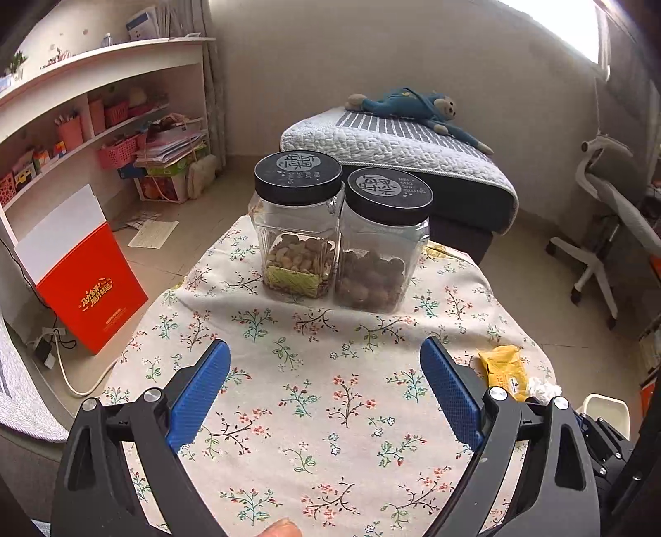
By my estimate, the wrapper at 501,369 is 249 millimeters from the camera.
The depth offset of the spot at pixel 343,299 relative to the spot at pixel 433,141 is -188 millimeters.
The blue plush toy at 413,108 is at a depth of 632 millimeters.
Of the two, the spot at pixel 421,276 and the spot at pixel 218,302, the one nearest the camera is the spot at pixel 218,302.
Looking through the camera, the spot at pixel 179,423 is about 62 millimeters away.
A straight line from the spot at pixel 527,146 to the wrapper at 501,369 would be 1133 millimeters long.
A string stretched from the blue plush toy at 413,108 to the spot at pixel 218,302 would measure 757 millimeters.
